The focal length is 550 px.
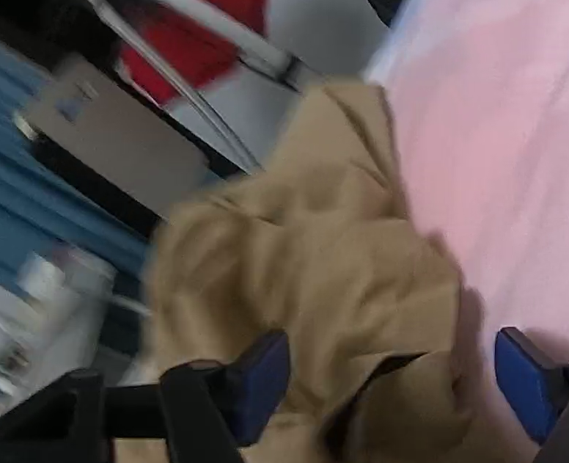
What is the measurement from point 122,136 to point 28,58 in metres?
0.948

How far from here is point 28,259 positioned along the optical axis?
1.903 m

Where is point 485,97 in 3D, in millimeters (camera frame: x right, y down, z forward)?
(86, -59, 220)

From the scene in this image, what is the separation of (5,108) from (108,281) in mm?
666

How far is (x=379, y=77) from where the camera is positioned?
32.2 cm

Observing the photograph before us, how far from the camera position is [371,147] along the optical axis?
0.269m

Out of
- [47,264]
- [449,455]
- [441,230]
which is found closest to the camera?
[449,455]

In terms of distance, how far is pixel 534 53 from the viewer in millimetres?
203

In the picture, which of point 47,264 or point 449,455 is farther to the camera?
point 47,264

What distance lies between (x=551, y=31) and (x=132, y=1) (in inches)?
38.45

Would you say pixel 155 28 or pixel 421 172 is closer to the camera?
pixel 421 172

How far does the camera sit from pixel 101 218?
179.6cm

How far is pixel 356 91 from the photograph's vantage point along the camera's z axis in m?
0.293

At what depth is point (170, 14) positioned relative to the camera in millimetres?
1053

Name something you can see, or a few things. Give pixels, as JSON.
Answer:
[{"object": "crumpled fabric", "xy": [322, 256]}]

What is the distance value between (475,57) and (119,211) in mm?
754

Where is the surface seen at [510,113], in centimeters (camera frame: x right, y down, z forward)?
(9.0, -4.8, 20.2)

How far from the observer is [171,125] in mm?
1166
